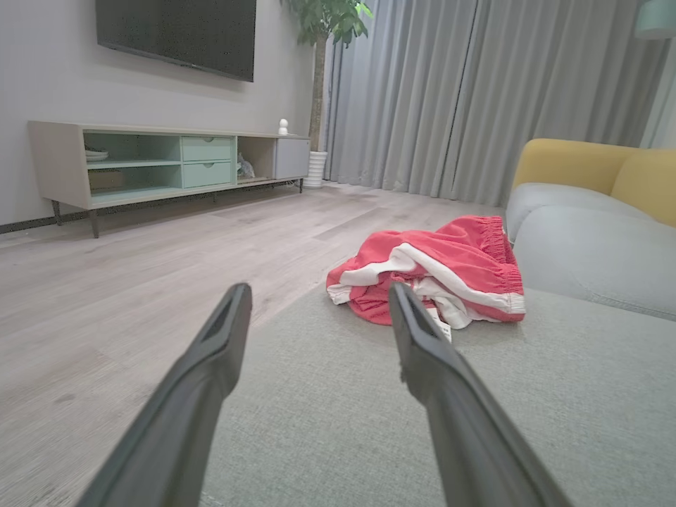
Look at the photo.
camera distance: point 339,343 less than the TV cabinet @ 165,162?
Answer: Yes
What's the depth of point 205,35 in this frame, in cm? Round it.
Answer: 217 cm
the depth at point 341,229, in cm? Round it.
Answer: 216 cm
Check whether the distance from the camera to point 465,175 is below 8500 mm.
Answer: Yes
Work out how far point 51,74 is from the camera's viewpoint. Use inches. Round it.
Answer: 60 in
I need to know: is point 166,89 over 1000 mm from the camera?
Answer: Yes
